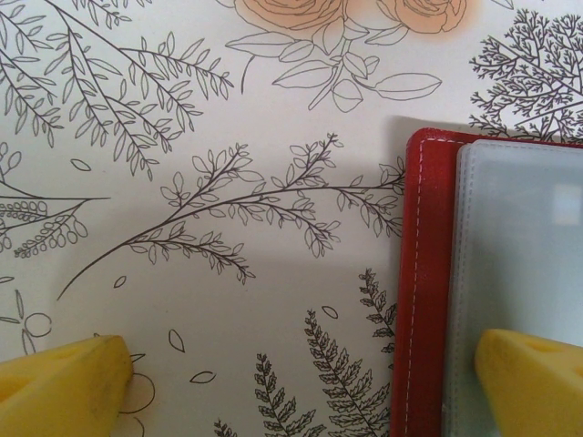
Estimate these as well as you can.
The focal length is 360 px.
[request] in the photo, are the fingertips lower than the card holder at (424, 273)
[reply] yes
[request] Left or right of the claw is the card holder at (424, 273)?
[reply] right
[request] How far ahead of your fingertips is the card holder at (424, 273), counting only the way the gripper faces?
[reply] roughly 10 mm
